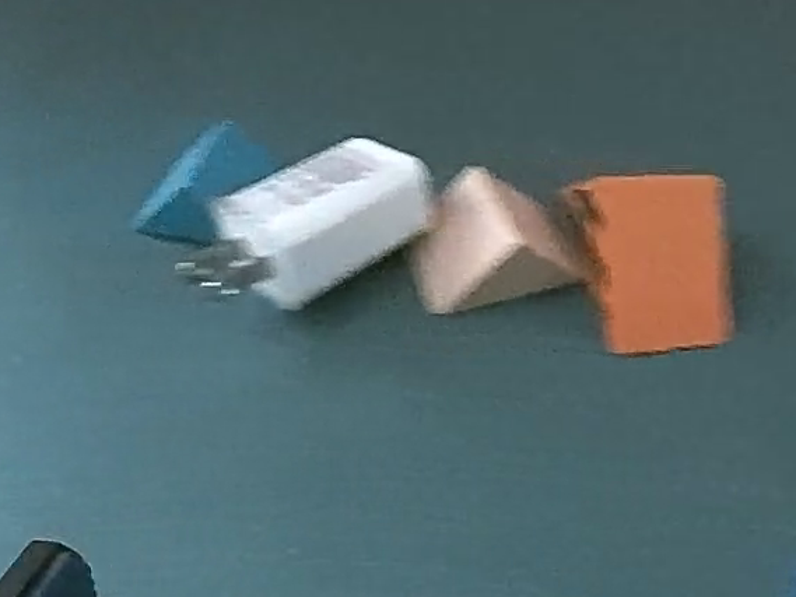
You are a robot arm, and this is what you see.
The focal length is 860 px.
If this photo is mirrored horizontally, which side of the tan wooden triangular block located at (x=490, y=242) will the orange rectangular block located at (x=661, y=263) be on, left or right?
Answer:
left
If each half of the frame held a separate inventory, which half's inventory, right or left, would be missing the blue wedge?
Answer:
right
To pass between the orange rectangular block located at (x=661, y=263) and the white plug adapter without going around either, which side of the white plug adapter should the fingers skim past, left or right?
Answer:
right
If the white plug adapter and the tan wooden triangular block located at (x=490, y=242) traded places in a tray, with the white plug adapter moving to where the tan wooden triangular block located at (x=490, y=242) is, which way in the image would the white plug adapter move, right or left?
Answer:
right
